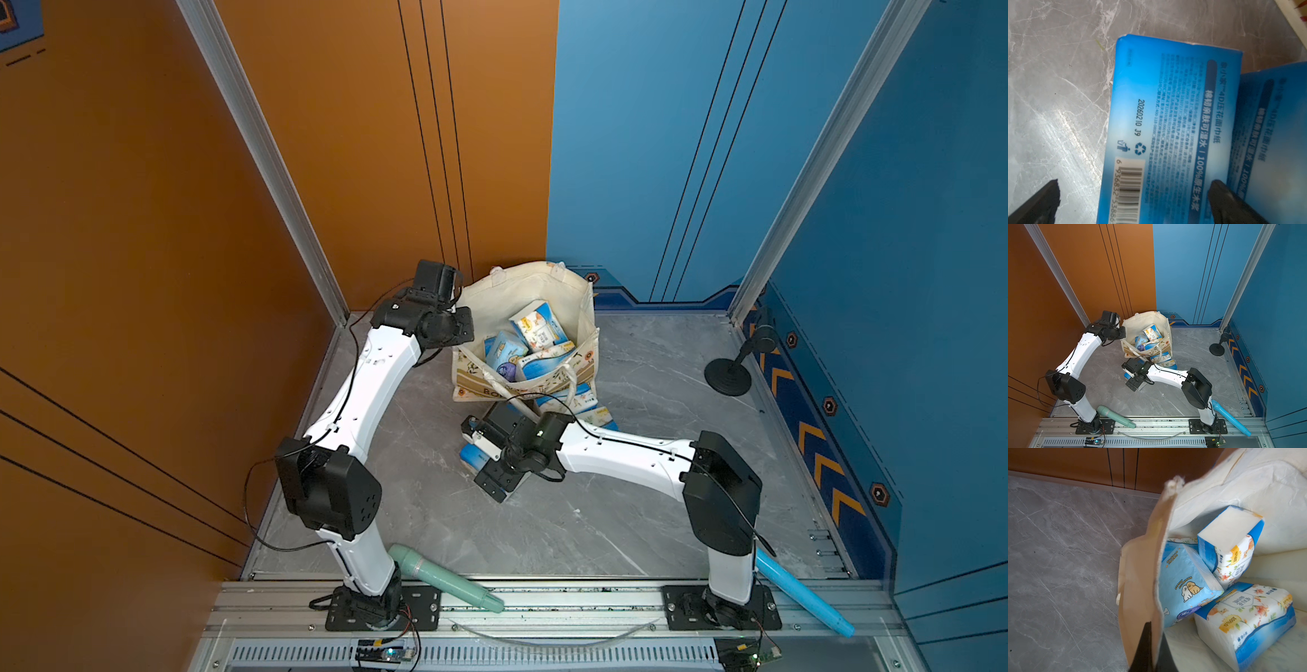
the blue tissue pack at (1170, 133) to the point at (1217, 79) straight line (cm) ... 4.5
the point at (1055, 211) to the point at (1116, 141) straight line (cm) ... 5.2
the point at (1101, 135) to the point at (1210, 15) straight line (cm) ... 17.2
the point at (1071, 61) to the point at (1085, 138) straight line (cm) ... 8.1
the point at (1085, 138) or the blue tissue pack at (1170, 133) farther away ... point at (1085, 138)
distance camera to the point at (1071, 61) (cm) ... 15.4
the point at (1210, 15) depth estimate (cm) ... 17.4
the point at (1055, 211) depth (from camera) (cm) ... 8.7
